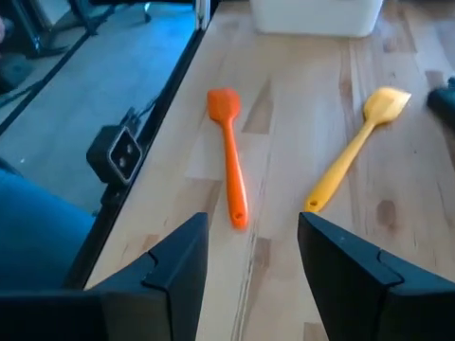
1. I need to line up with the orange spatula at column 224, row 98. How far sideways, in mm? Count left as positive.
16
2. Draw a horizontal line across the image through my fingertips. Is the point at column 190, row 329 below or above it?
below
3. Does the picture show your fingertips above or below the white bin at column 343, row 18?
below
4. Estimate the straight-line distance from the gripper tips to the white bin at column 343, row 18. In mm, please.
426
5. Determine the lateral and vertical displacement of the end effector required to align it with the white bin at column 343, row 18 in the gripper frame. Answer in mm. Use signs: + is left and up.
[-152, 107]
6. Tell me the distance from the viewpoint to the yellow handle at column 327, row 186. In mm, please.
285
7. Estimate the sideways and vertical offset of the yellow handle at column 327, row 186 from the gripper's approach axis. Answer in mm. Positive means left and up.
[-82, -58]
